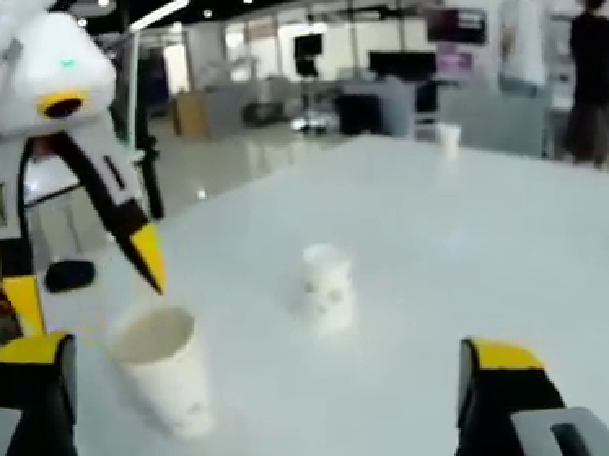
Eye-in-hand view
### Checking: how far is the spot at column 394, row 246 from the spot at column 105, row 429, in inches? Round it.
19 inches

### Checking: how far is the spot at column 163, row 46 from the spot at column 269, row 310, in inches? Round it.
226 inches

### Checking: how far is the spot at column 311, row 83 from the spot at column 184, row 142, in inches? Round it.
86 inches

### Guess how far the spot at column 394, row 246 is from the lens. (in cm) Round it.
54 centimetres

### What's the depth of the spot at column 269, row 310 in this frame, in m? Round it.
0.42 metres

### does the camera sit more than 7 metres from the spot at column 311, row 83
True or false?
false

